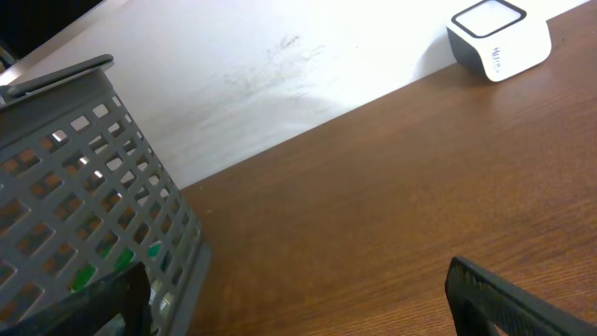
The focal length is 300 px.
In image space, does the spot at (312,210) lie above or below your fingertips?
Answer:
above
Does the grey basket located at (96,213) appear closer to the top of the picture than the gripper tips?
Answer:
yes
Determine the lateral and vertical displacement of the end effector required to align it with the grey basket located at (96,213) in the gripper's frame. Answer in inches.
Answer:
7.3 left, then 3.4 down
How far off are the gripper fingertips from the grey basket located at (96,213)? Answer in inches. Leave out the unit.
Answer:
10.2
